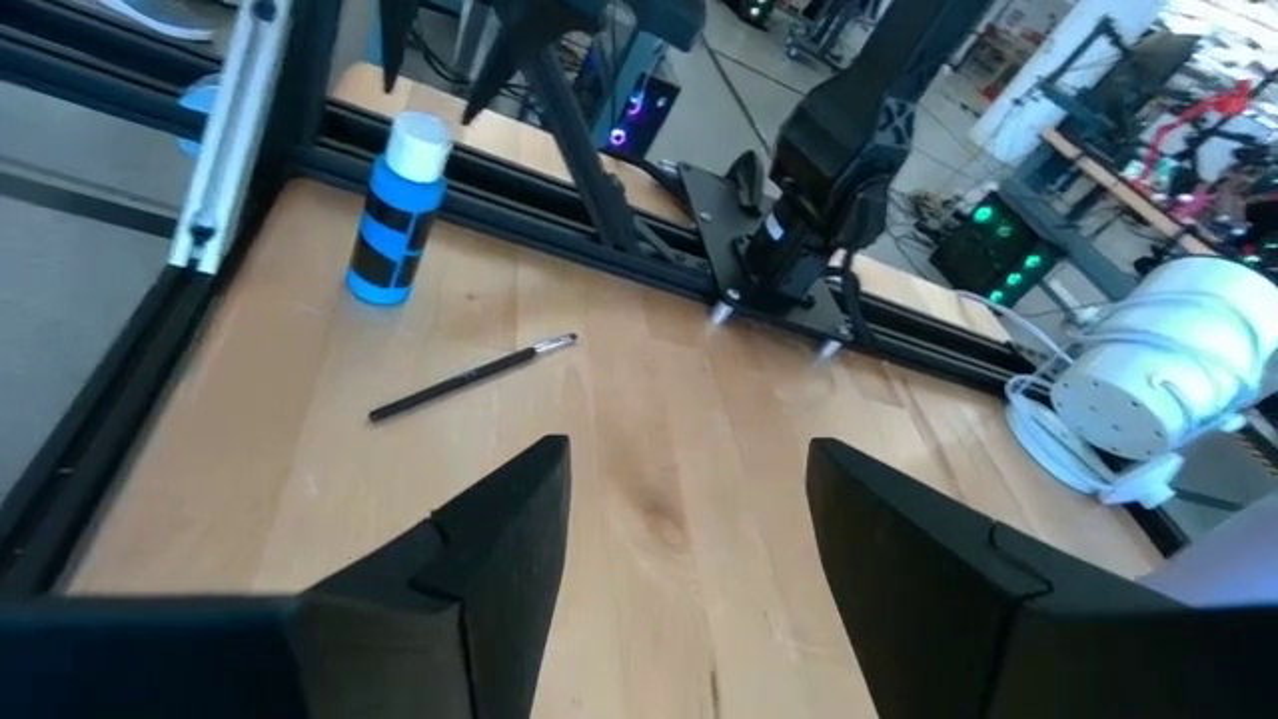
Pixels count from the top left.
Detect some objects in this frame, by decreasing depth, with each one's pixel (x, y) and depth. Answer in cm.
black computer tower: [991, 252]; 330.0 cm
black computer tower: [634, 124]; 205.5 cm
white cable spool: [1191, 346]; 49.1 cm
blue paint bottle: [406, 190]; 30.3 cm

